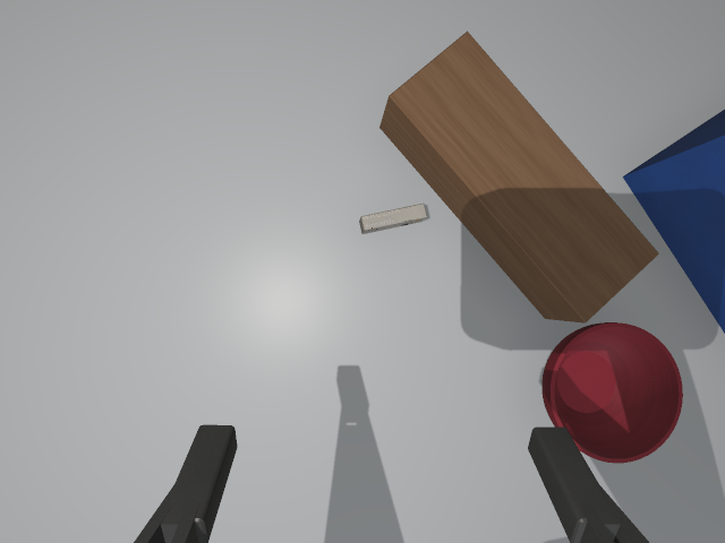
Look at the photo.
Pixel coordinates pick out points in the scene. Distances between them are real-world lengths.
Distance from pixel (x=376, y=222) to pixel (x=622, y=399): 24.8 centimetres
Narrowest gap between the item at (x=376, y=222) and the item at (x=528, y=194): 2.0 centimetres
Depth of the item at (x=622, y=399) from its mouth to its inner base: 3.9 centimetres
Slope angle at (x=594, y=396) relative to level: 0 degrees
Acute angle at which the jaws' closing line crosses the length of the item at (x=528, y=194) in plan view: 48 degrees
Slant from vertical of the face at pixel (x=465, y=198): 0 degrees
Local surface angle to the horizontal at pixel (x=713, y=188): 90 degrees
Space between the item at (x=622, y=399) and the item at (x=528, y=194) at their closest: 1.0 centimetres
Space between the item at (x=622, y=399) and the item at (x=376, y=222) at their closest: 14.0 centimetres
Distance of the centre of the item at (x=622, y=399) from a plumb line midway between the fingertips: 19.8 centimetres
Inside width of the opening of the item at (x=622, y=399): 9.6 centimetres
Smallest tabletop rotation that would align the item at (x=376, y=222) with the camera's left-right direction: 13 degrees
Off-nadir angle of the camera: 5 degrees
